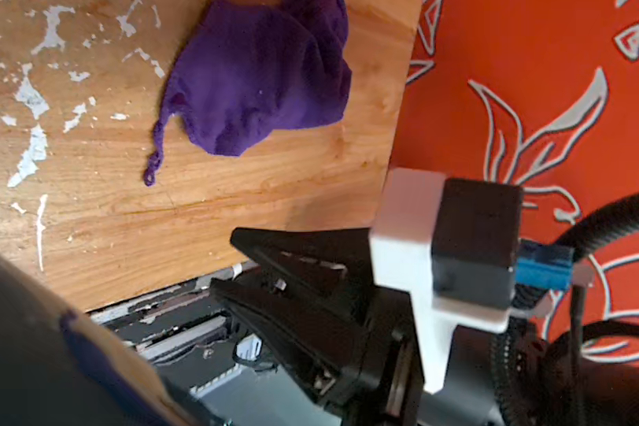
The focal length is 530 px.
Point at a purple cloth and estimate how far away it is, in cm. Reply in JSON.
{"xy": [260, 73], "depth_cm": 45.4}
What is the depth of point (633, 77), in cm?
66.7
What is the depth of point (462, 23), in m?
0.782
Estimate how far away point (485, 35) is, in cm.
76.5
